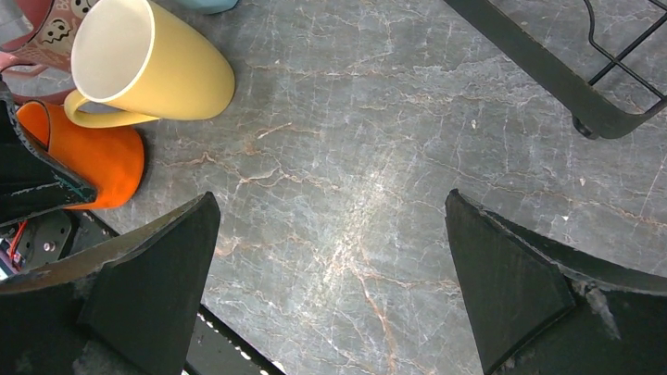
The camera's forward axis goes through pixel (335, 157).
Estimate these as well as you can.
Please report the offset of the orange mug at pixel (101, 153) from the fingertips as a signed x, y, z triple in inches along the camera axes x right, y down, z forward. -7.7, -0.8, 7.3
What is the position of the yellow cup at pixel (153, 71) relative to the gripper's fingertip point, as x, y, z in inches with camera axes x right, y down, z forward? -4.7, -2.9, 4.5
